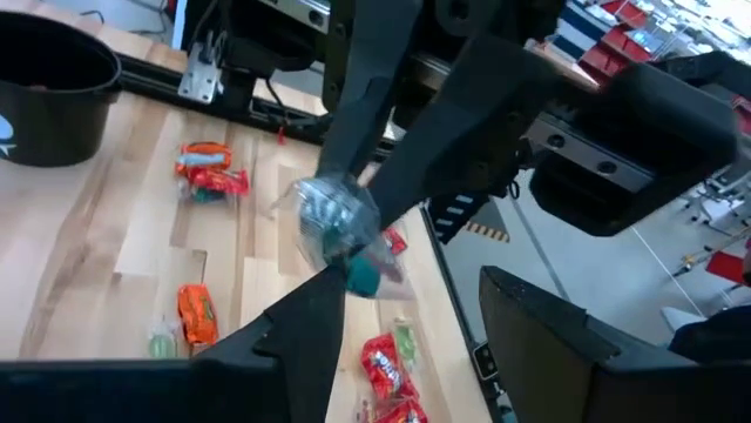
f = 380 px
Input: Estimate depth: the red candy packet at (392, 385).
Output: 0.435 meters
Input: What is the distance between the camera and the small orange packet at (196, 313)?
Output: 0.387 meters
